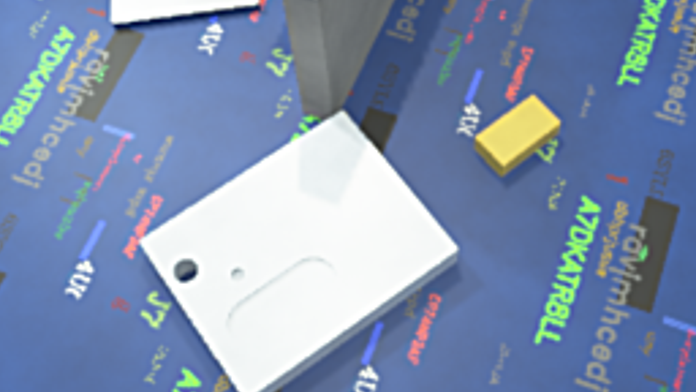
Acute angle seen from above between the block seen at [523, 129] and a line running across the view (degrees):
38
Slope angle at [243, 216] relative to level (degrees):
0
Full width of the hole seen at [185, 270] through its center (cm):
1.9
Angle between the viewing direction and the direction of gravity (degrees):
25
